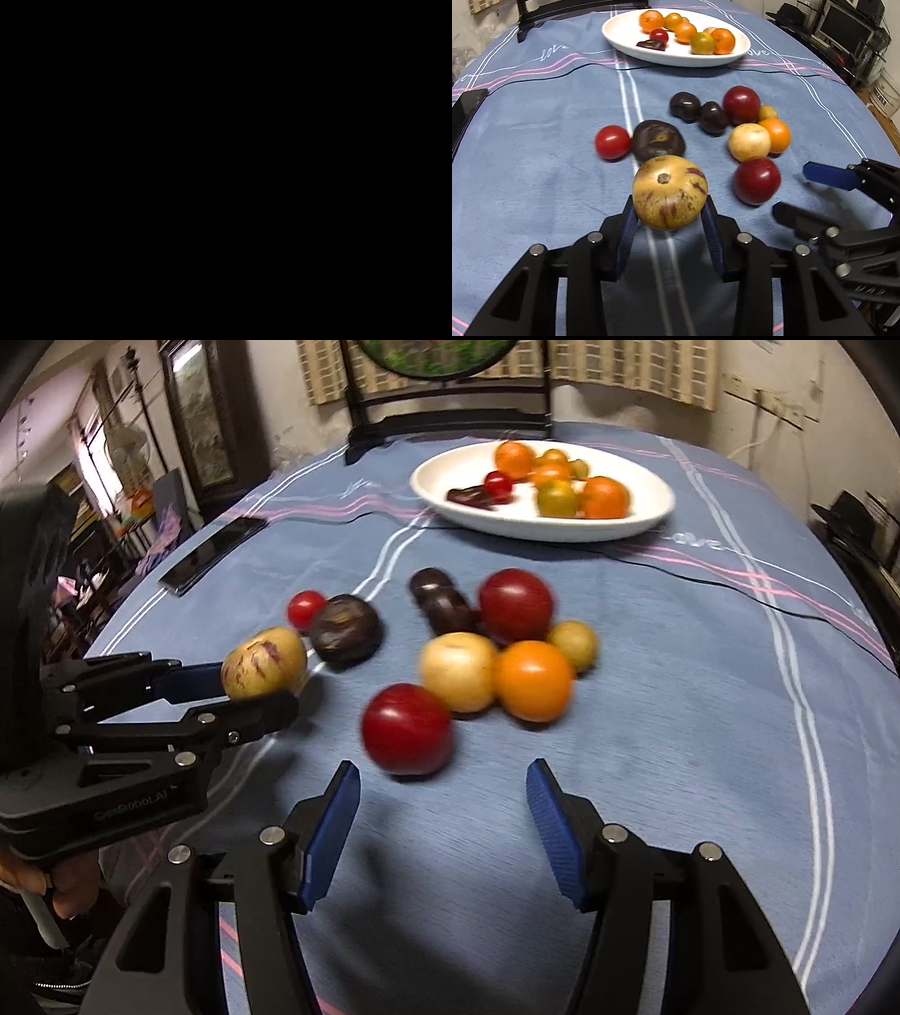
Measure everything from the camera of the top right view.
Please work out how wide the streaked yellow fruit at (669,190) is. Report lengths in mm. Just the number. 42
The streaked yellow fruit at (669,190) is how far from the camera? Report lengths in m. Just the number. 0.100
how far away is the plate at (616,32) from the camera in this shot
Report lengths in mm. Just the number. 301
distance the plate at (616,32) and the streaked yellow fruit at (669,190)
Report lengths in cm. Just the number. 31.7
